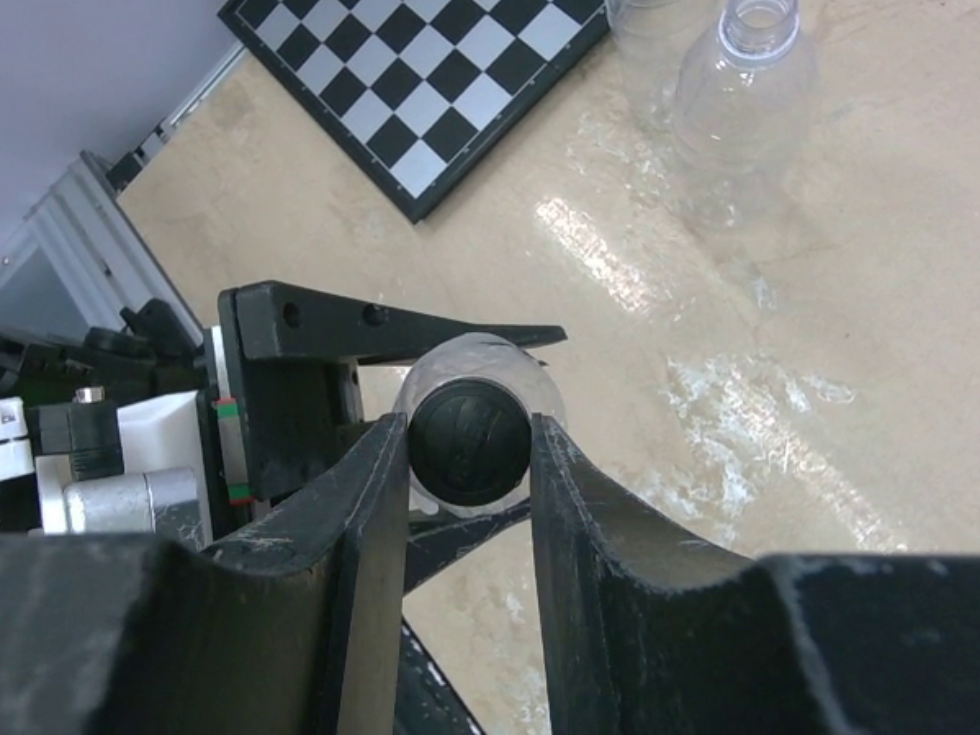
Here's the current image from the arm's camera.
Starting at the black cap at [470, 428] in the picture, which direction, right or left, leads horizontally to the bottle at [746, 92]?
right

If the bottle at [746, 92] were moved to the opposite side of the gripper, would it then be to the right of the gripper from the camera's view?
no

In a depth visualization where nearer surfaces are drawn brighter, which would appear darker, the black cap at [470, 428] or the bottle at [746, 92]?
the bottle

